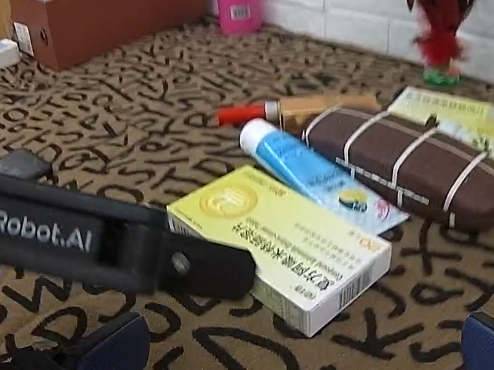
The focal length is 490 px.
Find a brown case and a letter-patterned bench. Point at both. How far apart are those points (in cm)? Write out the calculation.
Brown case: pixel (408, 166), depth ≈ 29.9 cm
Letter-patterned bench: pixel (47, 117), depth ≈ 46.0 cm
Offset across the image ≈ 34.8 cm
Depth offset = 46.0 − 29.9 = 16.1 cm
Total distance = √(offset across the image² + depth offset²) = √(34.8² + 16.1²) = 38.3 cm
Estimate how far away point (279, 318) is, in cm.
23.9
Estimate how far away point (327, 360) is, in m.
0.217
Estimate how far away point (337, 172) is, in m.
0.329
